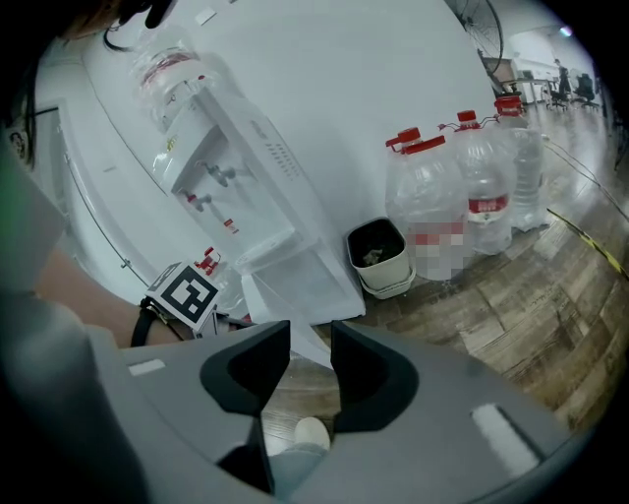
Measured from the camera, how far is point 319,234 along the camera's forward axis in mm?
395

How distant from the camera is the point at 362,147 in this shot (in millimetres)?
463

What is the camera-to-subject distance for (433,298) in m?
0.437

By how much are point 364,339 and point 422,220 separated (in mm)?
422

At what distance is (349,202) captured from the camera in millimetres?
588

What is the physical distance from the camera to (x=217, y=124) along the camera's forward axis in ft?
0.693

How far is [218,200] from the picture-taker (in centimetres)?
34.2

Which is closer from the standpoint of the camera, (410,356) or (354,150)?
(410,356)

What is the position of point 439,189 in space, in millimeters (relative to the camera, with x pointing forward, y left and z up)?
(293, -316, 149)

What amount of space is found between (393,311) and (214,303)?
56.7 centimetres

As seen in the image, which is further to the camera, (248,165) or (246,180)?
(246,180)

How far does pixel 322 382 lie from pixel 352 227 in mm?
632

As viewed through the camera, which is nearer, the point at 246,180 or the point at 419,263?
the point at 246,180

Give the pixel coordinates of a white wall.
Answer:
(374, 79)

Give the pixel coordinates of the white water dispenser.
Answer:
(260, 167)

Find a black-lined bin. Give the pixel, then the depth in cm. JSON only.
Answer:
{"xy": [379, 256], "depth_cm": 52.5}

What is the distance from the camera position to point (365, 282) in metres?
0.524

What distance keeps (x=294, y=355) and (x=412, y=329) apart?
19.17 inches

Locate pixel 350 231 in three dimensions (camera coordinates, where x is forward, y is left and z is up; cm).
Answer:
(65.3, -16.3, 7.7)

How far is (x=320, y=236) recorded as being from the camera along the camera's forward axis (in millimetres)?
395
